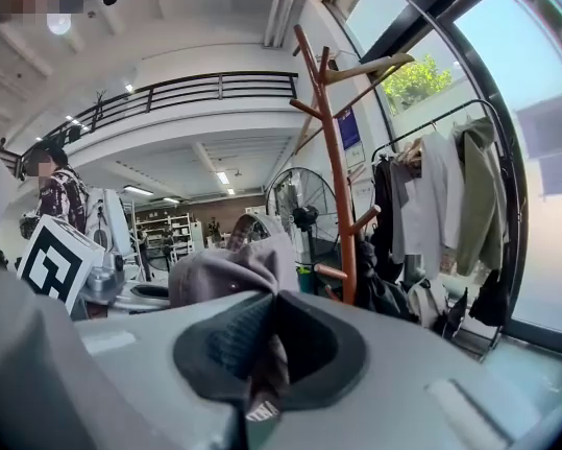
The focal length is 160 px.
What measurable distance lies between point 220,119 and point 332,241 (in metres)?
2.116

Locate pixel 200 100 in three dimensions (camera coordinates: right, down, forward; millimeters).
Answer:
(-1272, -1958, 1902)

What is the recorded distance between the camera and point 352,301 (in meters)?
0.337

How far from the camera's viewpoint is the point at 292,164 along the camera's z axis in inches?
130.92

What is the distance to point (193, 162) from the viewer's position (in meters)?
3.131

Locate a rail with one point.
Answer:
(423, 126)

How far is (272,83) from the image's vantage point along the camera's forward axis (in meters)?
2.133

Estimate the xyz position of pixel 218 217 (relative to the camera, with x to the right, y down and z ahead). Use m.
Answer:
(-1.857, -0.204, 4.475)

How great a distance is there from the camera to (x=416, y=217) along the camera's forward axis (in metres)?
0.847

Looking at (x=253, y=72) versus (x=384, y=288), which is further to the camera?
(x=253, y=72)

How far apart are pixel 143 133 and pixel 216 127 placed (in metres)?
1.127

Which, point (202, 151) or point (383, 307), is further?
point (202, 151)

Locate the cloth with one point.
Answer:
[234, 271]

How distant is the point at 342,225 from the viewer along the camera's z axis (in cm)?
33.5

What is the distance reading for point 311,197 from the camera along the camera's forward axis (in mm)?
2325

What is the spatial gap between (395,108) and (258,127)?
5.573ft

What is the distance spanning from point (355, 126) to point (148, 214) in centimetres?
568.0

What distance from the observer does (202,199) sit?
14.298ft
